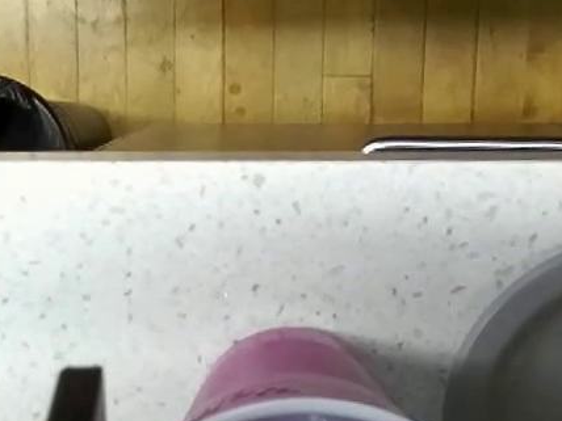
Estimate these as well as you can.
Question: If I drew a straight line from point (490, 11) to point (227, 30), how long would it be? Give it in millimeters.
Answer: Just about 300 mm.

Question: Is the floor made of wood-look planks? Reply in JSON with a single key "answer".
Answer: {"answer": "yes"}

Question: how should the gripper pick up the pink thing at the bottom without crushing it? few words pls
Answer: Gently, light grip on the sides

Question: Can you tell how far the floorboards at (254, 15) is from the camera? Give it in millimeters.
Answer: Roughly 1150 mm from the viewpoint.

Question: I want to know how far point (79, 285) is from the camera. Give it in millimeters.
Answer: Roughly 308 mm.

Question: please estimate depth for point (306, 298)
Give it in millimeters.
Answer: Roughly 313 mm from the viewpoint.

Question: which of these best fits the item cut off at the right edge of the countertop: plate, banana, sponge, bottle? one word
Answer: plate

